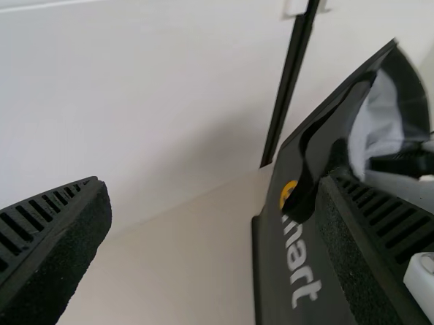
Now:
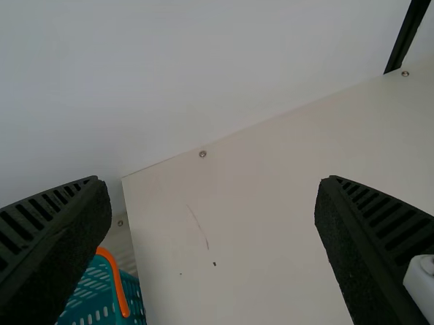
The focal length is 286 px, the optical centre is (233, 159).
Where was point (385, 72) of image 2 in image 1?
[260, 167]
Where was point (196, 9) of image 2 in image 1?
[68, 122]
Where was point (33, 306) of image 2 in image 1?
on the gripper
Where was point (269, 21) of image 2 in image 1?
[149, 132]
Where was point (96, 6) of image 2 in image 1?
out of view
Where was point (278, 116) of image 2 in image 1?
[164, 211]
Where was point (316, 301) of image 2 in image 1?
out of view
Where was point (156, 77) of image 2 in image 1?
[17, 186]
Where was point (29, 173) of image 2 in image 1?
out of view
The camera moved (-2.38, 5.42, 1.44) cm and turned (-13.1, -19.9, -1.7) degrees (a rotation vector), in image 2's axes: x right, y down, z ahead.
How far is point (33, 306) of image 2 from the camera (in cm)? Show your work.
Match in image 1: it moves with the camera, so can't triangulate
Depth by eye ≈ 6.8 cm
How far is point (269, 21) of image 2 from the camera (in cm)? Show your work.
Match in image 1: (149, 132)
Lens distortion: small
Without the rotation = (149, 132) rotated by (13.1, 19.9, 1.7) degrees = (251, 64)
Disparity in y = 64 − 21 = 43 px
Pixels from centre = 64 − 159 = -95 px
Depth = (focal length × move down − pixels from centre × move ahead) / disparity = (286 × 5.42 − (-95) × 1.44) / 43 = (1550.12 − (-136.8)) / 43 = 1686.92 / 43 = 39.2 cm
